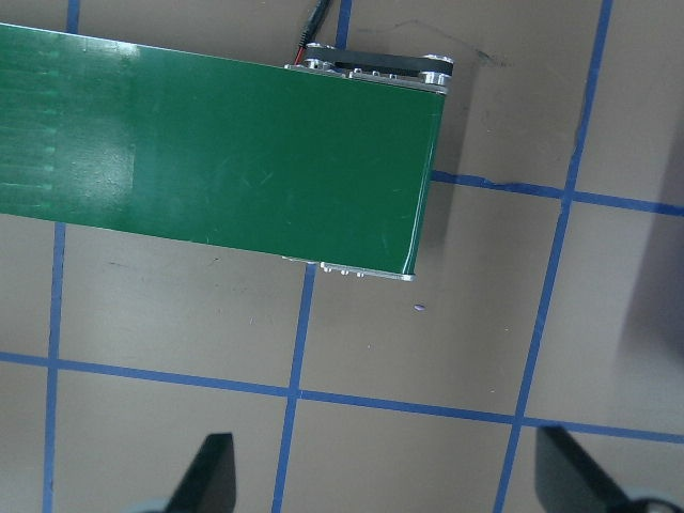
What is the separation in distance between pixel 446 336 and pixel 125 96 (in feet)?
1.196

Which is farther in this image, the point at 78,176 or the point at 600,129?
the point at 600,129

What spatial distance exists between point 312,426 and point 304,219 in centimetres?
23.7

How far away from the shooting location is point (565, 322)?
50.6 cm

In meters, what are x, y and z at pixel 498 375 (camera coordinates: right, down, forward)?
(0.158, 0.125, 0.514)

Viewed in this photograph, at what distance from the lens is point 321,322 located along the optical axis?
49.9 cm

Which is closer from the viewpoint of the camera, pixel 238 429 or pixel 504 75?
pixel 504 75

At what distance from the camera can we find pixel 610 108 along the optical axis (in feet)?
1.541

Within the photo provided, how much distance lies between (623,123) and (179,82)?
40.6 cm

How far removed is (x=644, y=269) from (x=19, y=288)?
624 millimetres

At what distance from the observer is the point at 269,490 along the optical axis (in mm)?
530

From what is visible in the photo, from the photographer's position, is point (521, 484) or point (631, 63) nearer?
point (631, 63)

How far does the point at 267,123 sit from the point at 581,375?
405mm

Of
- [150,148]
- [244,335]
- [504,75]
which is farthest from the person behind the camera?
[244,335]

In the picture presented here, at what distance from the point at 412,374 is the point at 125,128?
1.153 feet

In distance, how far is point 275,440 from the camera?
1.707ft

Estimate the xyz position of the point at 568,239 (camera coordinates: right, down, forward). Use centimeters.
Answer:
(22.0, -1.6, 49.1)

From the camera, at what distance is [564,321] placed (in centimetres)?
50.6

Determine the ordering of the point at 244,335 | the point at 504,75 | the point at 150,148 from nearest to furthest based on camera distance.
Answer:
1. the point at 150,148
2. the point at 504,75
3. the point at 244,335

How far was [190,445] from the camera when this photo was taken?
1.702 feet

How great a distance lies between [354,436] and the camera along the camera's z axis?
52.2 centimetres

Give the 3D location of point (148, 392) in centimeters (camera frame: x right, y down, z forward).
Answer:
(-20.4, 14.1, 50.8)

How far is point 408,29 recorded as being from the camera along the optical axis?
453 mm
